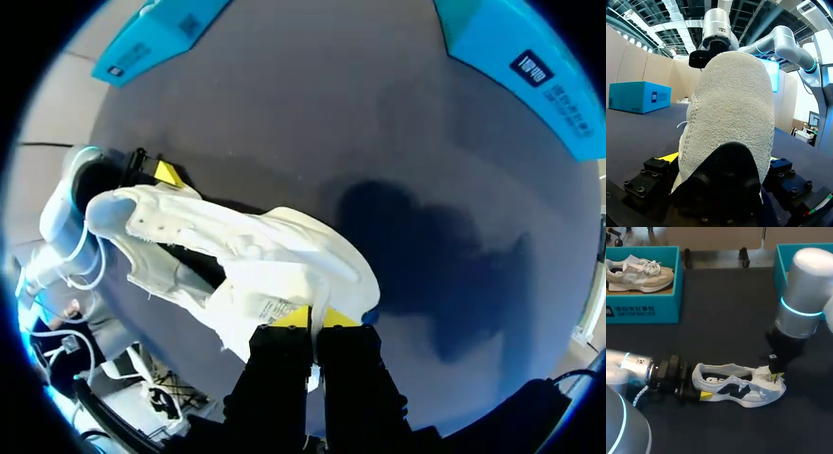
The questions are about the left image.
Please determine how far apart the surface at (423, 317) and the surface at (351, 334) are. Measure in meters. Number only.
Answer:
0.142
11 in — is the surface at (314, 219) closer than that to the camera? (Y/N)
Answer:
Y
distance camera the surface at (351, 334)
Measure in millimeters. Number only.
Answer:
81
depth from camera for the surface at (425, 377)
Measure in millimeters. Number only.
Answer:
180
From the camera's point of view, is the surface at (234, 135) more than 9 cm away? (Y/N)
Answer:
Y
